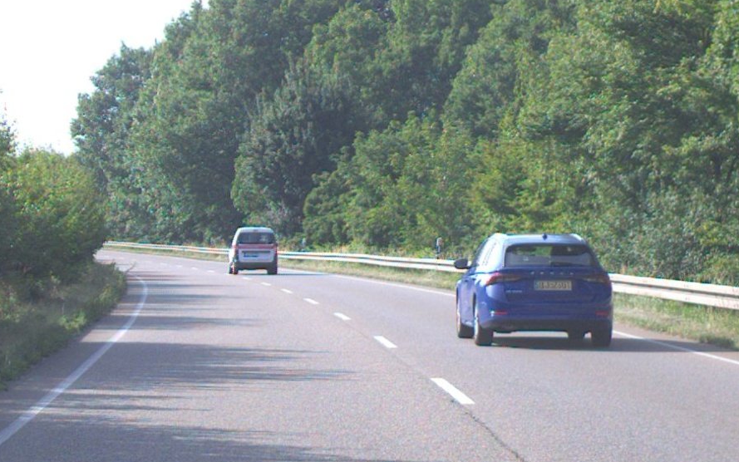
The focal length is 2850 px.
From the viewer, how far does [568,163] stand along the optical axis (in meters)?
71.1

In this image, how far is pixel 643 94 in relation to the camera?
56172 millimetres

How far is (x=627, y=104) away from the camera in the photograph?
58.6m

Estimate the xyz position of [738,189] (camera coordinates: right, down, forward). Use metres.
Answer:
(7.47, -0.84, 57.82)

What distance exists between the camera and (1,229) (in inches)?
1210

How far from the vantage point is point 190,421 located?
71.7 feet

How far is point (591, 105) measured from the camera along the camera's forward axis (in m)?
66.9

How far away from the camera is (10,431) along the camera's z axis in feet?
68.6

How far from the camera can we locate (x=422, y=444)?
64.7 feet

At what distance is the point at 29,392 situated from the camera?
1014 inches

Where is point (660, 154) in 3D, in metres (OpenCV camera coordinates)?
(6.59, -1.72, 64.63)
